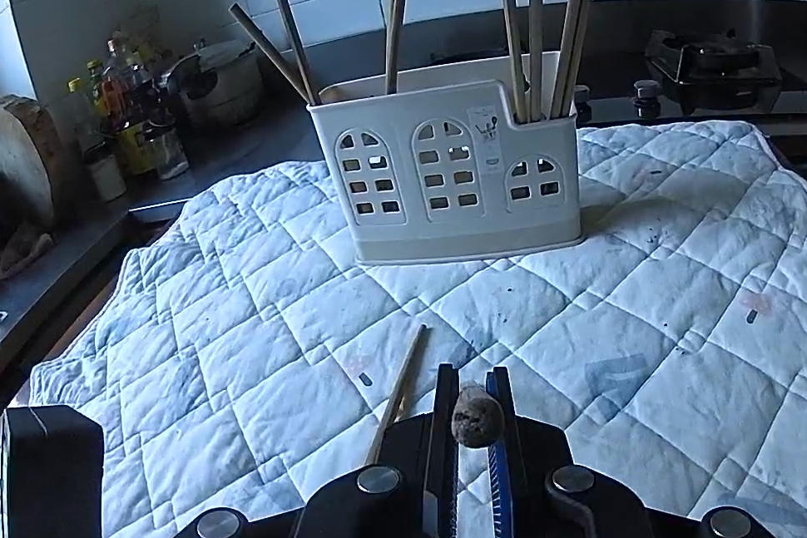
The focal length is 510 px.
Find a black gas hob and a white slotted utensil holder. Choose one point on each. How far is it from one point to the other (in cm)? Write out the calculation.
Black gas hob: pixel (676, 79), depth ≈ 75.9 cm
White slotted utensil holder: pixel (436, 173), depth ≈ 37.5 cm
Offset in the image plane ≈ 43.5 cm
Depth offset = 75.9 − 37.5 = 38.4 cm
Distance = √(offset in the image plane² + depth offset²) = √(43.5² + 38.4²) = 58.0 cm
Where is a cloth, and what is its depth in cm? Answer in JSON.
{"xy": [714, 353], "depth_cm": 28.1}
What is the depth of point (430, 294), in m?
0.382
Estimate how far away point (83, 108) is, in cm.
85.5
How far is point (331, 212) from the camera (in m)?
0.522
